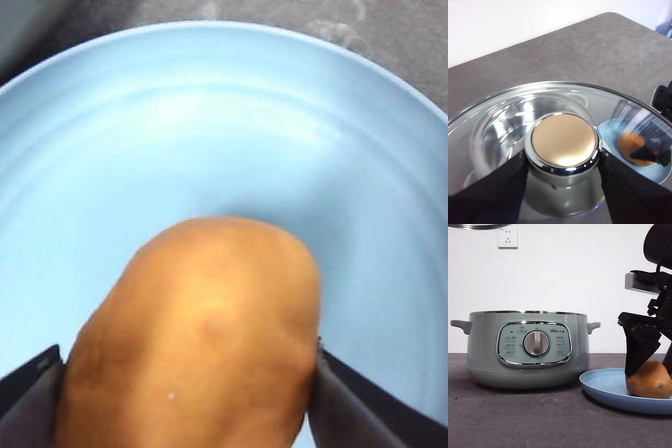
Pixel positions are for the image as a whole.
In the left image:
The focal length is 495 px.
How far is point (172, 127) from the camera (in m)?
0.172
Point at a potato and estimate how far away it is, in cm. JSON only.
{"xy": [193, 351], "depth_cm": 10.1}
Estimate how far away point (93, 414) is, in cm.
10.4
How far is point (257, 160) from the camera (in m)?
0.170
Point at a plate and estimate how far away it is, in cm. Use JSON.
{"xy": [186, 120], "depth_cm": 17.1}
